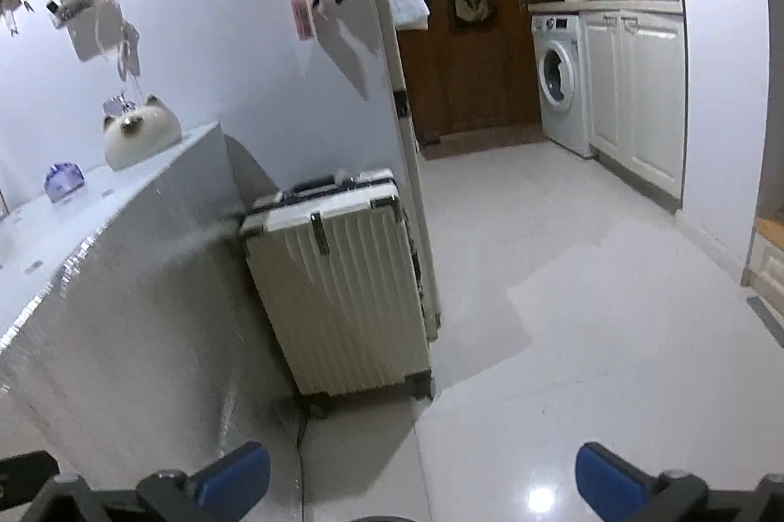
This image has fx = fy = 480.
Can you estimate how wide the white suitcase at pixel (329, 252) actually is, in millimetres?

344 mm

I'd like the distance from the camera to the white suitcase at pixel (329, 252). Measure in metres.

0.950 m

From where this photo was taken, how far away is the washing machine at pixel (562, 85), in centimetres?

233.9 cm

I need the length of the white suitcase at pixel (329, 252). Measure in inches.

20.5 in

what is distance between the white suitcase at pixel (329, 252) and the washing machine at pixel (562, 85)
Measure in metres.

2.085 m

